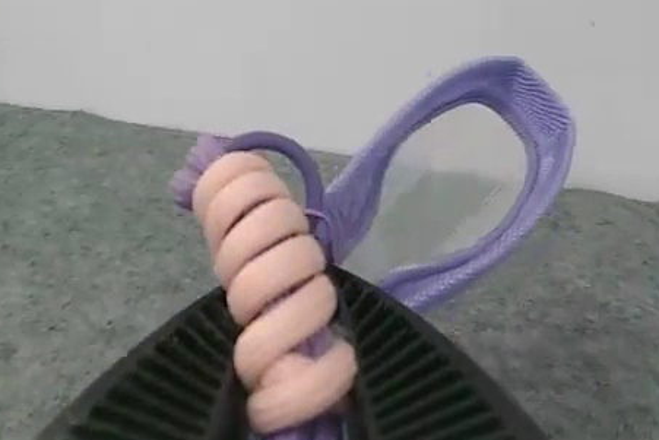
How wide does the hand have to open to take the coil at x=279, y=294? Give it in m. 0.016m, roughly.
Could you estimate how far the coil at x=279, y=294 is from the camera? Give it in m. Its depth is about 0.104m.
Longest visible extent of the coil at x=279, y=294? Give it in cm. It's 4.5cm long.
